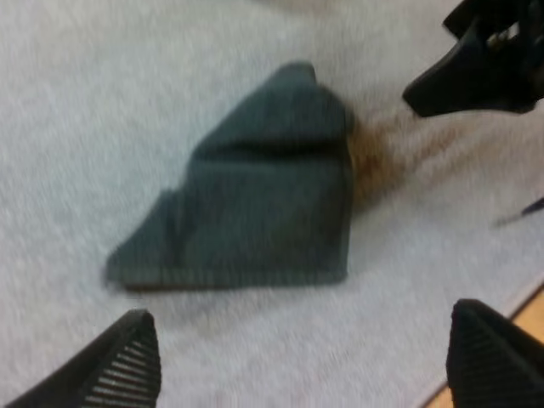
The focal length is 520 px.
### The point at (512, 193) and the point at (495, 325): which one is nearer to the camera?
Options: the point at (495, 325) | the point at (512, 193)
the point at (495, 325)

### What's the camera depth reading for the point at (65, 23)?
Options: 10.7 in | 19.2 in
19.2 in

### Out of the point at (277, 352) and the point at (429, 189), which one is the farther away?
Options: the point at (429, 189) | the point at (277, 352)
the point at (429, 189)

